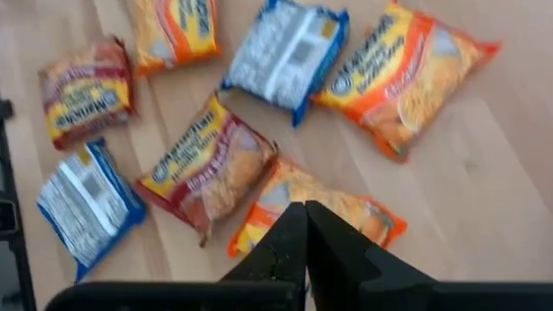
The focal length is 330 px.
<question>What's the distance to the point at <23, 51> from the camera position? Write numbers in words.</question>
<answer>four hundred seventy-five millimetres</answer>
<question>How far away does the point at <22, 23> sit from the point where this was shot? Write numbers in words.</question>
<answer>four hundred eighty-six millimetres</answer>
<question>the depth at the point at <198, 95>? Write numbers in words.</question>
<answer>four hundred two millimetres</answer>
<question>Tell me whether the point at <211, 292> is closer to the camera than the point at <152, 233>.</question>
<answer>yes</answer>
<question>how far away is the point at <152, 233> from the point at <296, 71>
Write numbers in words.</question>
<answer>two hundred forty-six millimetres</answer>
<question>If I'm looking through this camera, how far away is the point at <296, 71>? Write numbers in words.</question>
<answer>three hundred forty-four millimetres</answer>
